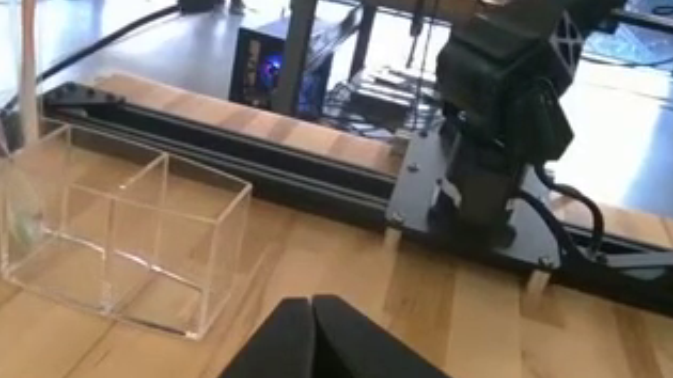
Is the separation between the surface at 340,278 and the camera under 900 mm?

yep

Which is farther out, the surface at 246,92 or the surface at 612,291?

surface at 246,92

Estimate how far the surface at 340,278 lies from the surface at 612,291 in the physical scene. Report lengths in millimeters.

199

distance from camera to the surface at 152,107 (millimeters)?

621

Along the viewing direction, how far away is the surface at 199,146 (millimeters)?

603

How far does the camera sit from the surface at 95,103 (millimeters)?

597

